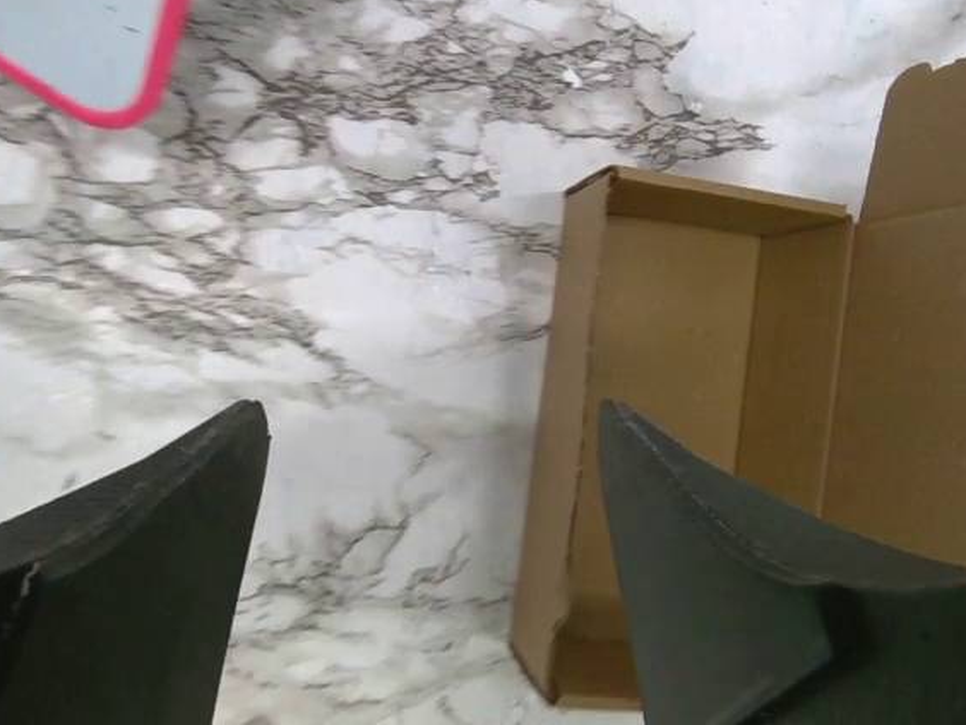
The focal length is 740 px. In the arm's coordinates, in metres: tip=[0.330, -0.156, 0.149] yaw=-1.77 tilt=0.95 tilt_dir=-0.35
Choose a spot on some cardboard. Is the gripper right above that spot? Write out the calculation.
Cardboard: at (915, 364)
Where the gripper would land: (372, 393)
Error right in the picture ~ 0.152 m
Error up in the picture ~ 0.009 m
Picture right, in the arm's axes = (cos(yaw), sin(yaw)) = (cos(-1.77), sin(-1.77)) = (-0.198, -0.980)
Picture up, in the arm's axes = (-sin(yaw), cos(yaw)) = (0.980, -0.198)
Move = error right * picture right + error up * picture up = 0.152 * (-0.198, -0.980) + 0.009 * (0.980, -0.198) = (-0.021, -0.151) m
New position = tip + move = (0.330, -0.156) + (-0.021, -0.151) = (0.309, -0.307) m
Distance to move = sqrt((-0.021)**2 + (-0.151)**2) = 0.152 m
Lined up (within 0.02 m)? 0.152 >= 0.02, so no
